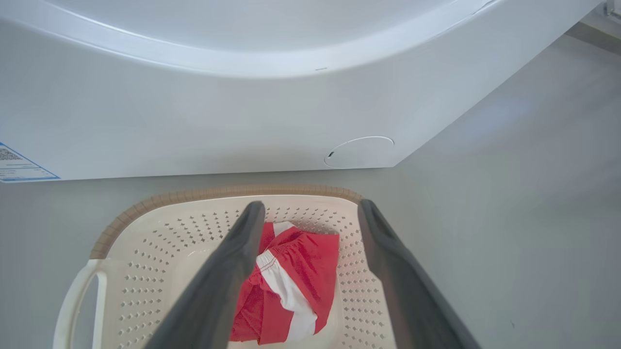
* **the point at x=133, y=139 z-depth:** 24.7 cm.
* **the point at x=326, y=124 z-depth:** 28.2 cm.
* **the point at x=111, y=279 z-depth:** 21.6 cm.
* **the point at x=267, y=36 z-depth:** 19.0 cm.
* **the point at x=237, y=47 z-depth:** 19.3 cm.
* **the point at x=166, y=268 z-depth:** 29.9 cm.
